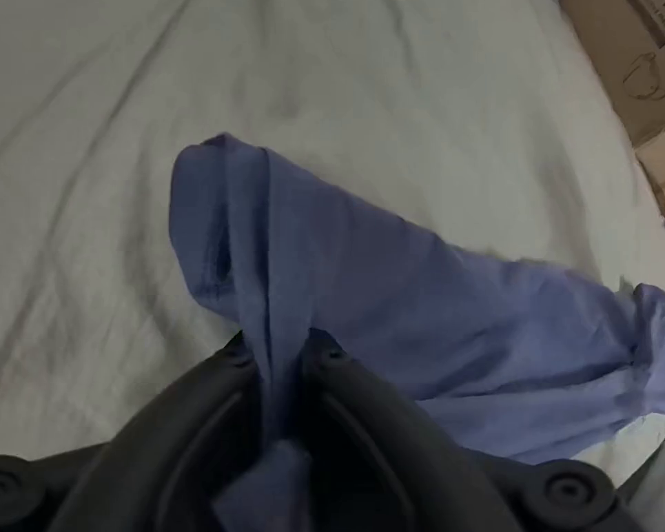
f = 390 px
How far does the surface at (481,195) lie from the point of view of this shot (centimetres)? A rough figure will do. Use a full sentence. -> From where the picture was taken, the surface at (481,195) is about 28 cm away.
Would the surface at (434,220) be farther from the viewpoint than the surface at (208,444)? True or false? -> True
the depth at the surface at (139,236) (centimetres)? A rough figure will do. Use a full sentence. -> In camera coordinates, the surface at (139,236) has a depth of 14 cm.
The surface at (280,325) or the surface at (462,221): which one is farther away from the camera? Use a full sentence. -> Looking at the surface at (280,325) and the surface at (462,221), the one further back is the surface at (462,221).
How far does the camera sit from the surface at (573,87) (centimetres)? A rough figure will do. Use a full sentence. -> The surface at (573,87) has a depth from the camera of 56 cm.
